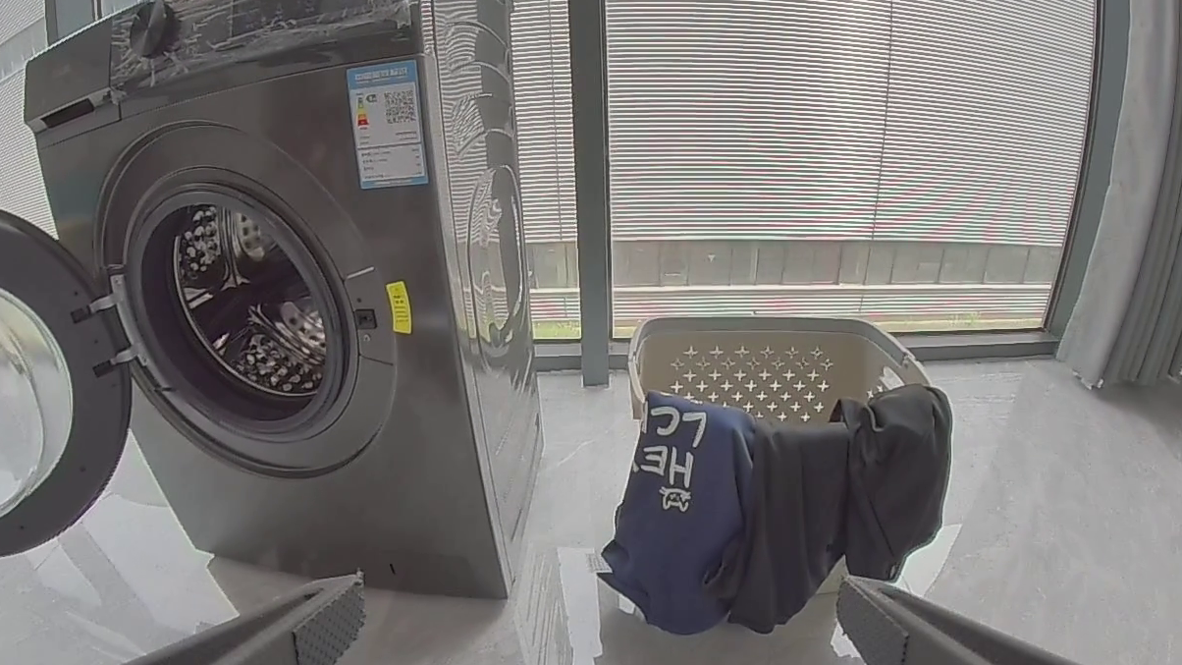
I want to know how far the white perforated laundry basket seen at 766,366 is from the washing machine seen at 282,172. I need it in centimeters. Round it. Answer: 71 centimeters
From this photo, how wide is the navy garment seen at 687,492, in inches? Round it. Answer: 6 inches
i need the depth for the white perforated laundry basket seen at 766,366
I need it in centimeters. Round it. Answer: 79 centimeters
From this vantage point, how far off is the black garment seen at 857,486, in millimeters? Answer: 532 millimeters
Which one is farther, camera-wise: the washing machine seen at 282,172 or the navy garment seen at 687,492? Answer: the navy garment
